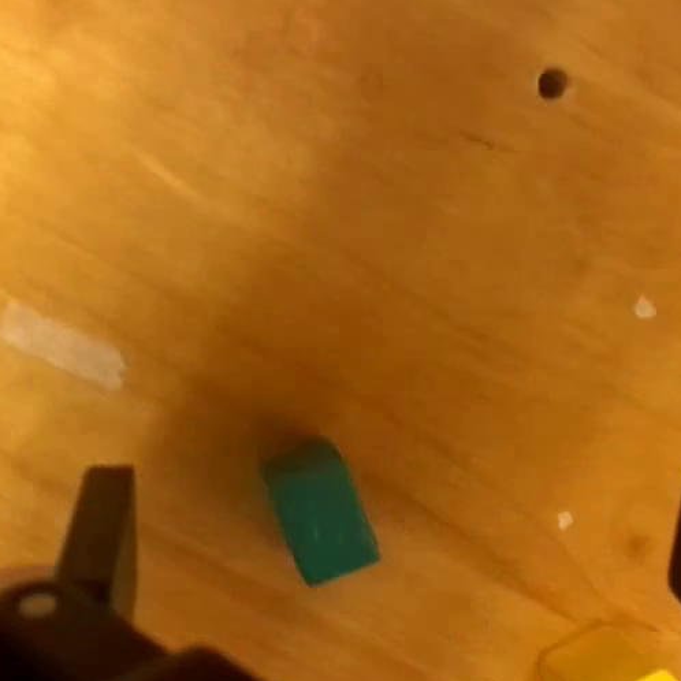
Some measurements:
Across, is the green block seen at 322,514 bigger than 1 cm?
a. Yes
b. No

a

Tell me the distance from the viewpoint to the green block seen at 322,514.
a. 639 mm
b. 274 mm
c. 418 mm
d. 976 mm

b

